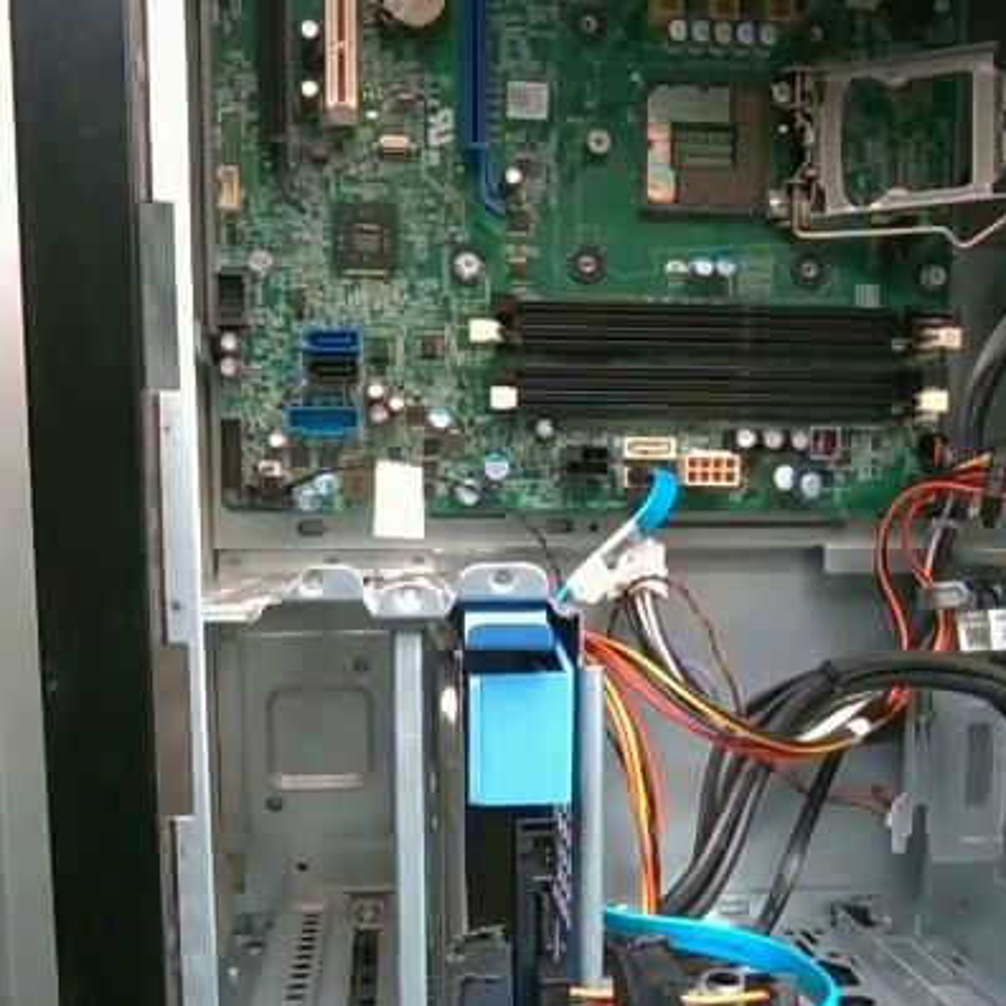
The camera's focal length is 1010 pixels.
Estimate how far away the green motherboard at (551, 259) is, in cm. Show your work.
Actual size ≈ 24.3 cm
Endpoints: (214, 259), (948, 259)
Size in the image = 948 - 214 = 734 px
Distance from the camera = focal length × actual size / size in the image = 1010 × 24.3 / 734 = 33.4 cm
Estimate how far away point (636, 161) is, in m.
0.33
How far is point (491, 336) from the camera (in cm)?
30.8
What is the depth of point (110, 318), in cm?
16.7
